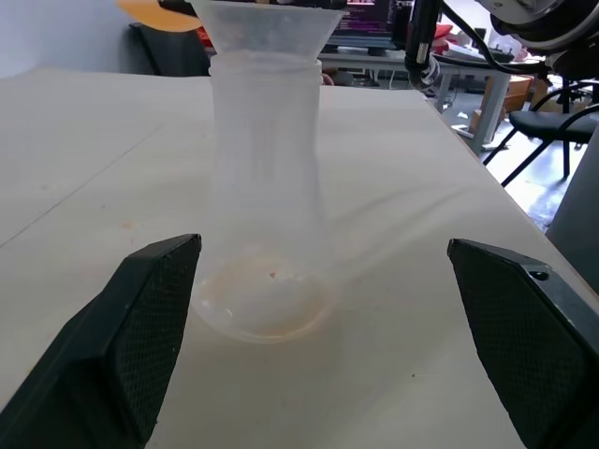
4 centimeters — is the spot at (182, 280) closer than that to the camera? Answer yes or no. No.
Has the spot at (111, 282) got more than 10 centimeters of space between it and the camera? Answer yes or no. No.
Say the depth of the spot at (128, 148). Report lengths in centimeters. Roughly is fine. Roughly 45 centimeters.
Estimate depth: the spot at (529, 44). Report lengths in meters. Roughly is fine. Roughly 0.30 meters.
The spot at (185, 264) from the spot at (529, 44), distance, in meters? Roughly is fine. Roughly 0.35 meters.
